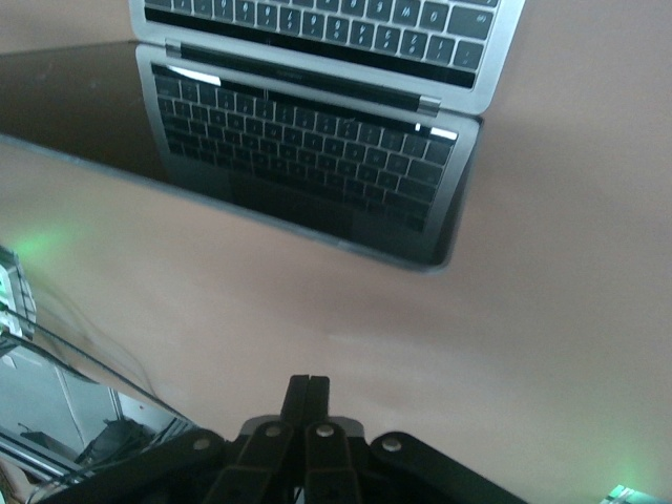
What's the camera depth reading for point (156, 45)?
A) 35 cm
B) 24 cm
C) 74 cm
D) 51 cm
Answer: A) 35 cm
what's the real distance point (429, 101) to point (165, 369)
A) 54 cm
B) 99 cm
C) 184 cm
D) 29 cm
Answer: A) 54 cm
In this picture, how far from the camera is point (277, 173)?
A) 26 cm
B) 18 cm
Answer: B) 18 cm
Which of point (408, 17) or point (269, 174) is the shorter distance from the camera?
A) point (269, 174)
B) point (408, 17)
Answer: A) point (269, 174)
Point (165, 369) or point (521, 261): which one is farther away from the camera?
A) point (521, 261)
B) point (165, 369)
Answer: B) point (165, 369)
